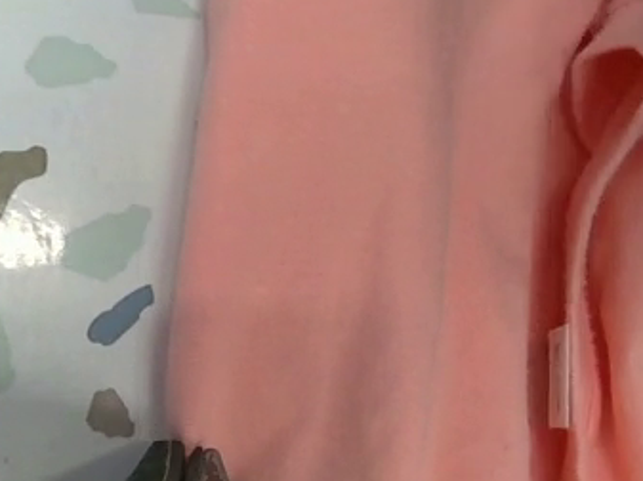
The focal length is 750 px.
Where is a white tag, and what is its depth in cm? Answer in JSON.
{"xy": [561, 338], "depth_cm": 17.9}
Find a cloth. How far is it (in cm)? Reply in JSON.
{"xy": [485, 134], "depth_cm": 17.7}
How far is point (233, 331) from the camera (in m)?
0.153
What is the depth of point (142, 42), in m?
0.150
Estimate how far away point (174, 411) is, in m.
0.150
